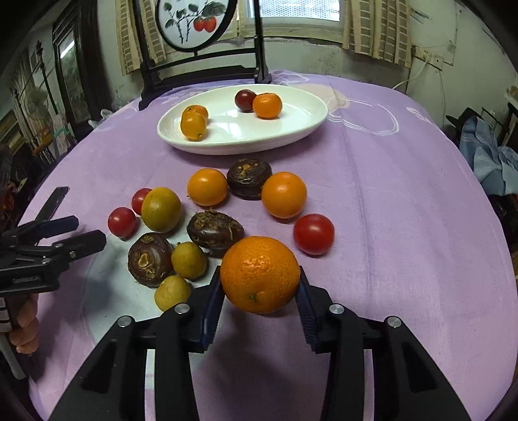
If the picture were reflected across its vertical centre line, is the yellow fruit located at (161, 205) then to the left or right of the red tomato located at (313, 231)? right
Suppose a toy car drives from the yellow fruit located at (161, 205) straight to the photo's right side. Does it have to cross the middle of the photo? yes
